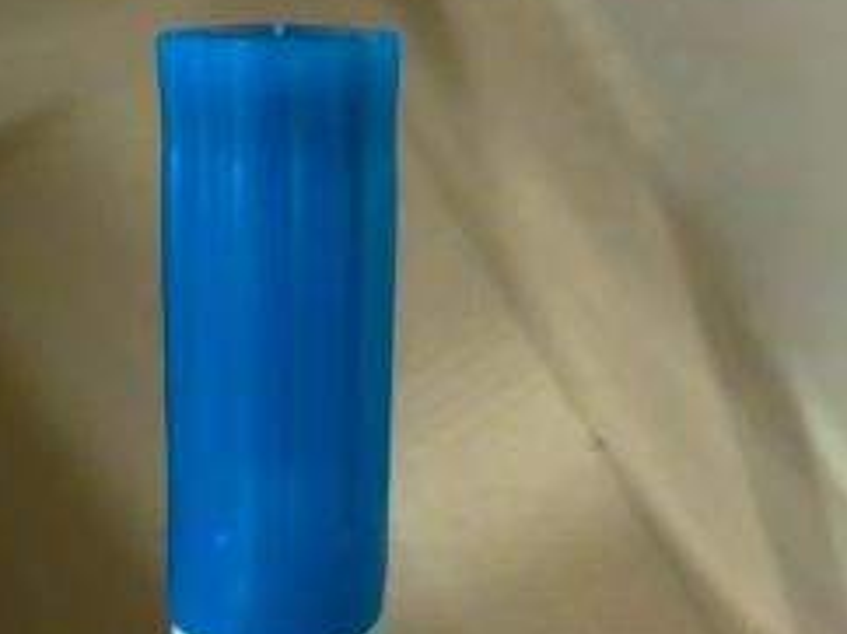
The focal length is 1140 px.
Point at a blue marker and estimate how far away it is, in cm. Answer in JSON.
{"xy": [274, 89], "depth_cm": 6.8}
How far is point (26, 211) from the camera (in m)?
0.20
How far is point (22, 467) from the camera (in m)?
0.20
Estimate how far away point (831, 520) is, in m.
0.11
